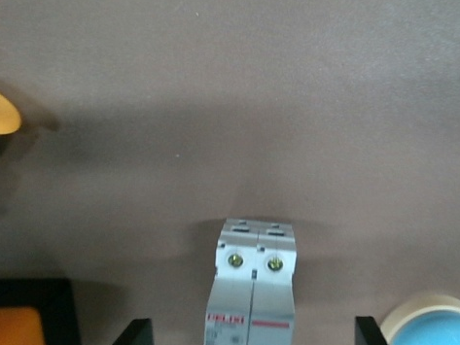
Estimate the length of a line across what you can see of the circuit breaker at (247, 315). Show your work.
Physical size ≈ 3.5 cm
Edge pixels: (206, 312), (293, 320)
Size in the image = √((293 − 206)² + (320 − 312)²) = 87 px
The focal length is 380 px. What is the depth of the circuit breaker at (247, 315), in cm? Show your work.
Distance from the camera = focal length × physical size ÷ size in the image = 380 × 3.5 ÷ 87 = 15.3 cm
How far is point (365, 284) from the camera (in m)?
0.214
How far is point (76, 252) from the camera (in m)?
0.208
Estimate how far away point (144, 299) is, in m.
0.215
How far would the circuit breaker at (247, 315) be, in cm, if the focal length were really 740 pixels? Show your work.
Distance from the camera = focal length × physical size ÷ size in the image = 740 × 3.5 ÷ 87 = 29.8 cm
